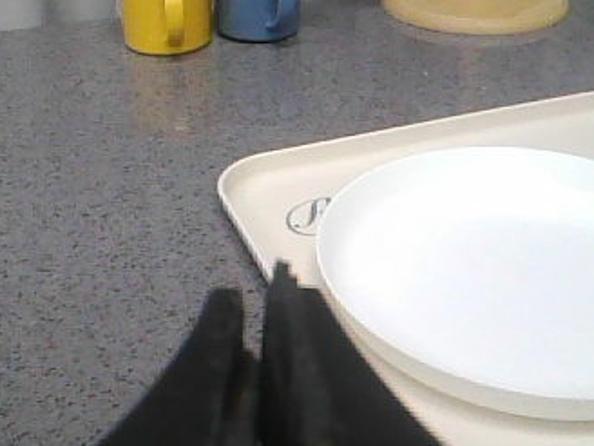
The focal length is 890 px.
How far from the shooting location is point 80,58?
2.128ft

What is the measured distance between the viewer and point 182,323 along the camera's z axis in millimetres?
388

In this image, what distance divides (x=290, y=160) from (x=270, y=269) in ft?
0.322

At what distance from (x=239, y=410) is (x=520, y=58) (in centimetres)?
58.5

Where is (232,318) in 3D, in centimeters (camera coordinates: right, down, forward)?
(-0.8, 1.2, 11.4)

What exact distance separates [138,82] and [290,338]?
526 millimetres

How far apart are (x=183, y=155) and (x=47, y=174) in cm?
7.8

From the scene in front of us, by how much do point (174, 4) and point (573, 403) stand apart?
15.91 inches

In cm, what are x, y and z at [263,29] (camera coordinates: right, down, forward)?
(-2.5, -14.6, 66.4)

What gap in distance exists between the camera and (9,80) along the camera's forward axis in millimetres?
613

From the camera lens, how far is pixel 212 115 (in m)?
0.564

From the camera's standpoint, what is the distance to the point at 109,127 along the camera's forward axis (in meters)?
0.547

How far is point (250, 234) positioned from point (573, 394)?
0.545 feet

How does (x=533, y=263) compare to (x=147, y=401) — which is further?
(x=533, y=263)

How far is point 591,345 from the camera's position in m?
0.366

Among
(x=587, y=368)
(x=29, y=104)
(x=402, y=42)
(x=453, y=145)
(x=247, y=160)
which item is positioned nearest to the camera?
(x=587, y=368)

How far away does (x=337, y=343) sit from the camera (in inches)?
4.13

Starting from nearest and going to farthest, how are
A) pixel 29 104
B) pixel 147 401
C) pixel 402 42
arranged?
1. pixel 147 401
2. pixel 29 104
3. pixel 402 42

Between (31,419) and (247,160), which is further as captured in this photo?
(247,160)

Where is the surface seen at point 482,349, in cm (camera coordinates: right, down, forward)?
(7.4, 5.0, 36.4)

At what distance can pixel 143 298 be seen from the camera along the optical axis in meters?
0.398

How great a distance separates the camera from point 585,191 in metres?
0.452

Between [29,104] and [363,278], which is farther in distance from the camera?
[29,104]
